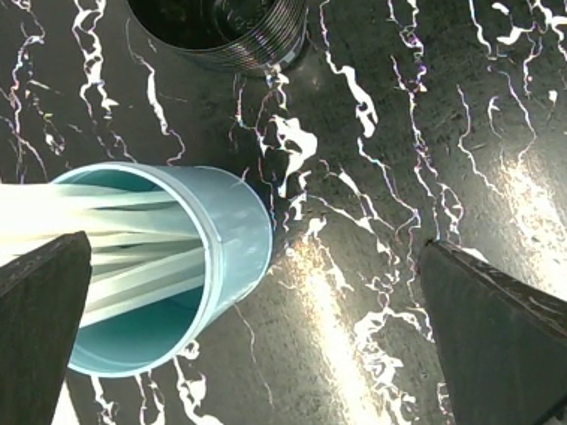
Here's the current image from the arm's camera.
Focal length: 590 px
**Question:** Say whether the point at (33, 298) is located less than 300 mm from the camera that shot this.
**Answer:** Yes.

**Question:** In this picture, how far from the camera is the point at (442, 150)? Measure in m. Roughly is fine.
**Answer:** Roughly 0.40 m from the viewpoint.

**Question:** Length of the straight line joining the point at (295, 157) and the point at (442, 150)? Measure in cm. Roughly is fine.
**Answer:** Best guess: 10 cm.

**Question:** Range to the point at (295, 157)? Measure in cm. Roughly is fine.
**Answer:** I'd say 42 cm.

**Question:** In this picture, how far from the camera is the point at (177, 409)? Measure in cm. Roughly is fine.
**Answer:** 45 cm or so.

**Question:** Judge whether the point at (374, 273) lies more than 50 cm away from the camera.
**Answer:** No.

